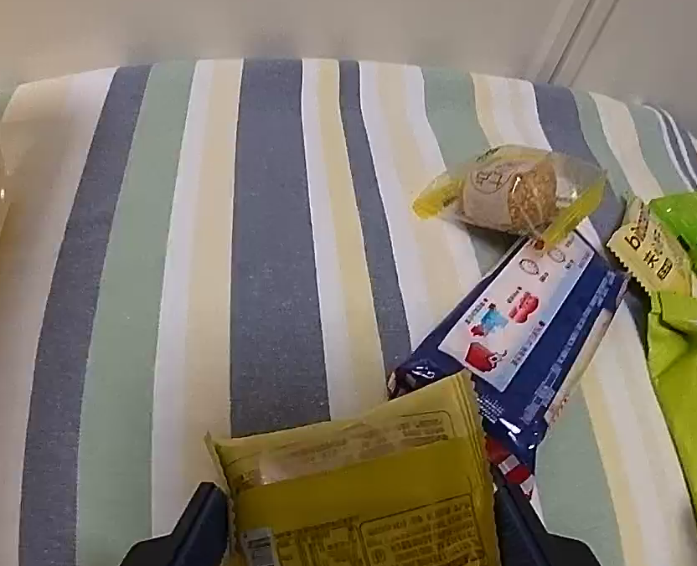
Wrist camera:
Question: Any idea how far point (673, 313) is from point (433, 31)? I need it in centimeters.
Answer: 20 cm

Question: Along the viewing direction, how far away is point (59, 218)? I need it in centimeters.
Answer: 17 cm

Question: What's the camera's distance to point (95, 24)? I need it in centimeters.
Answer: 22 cm

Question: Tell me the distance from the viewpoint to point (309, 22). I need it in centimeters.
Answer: 26 cm

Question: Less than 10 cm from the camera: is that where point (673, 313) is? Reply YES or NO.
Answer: NO

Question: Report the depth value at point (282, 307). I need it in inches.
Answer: 7 in

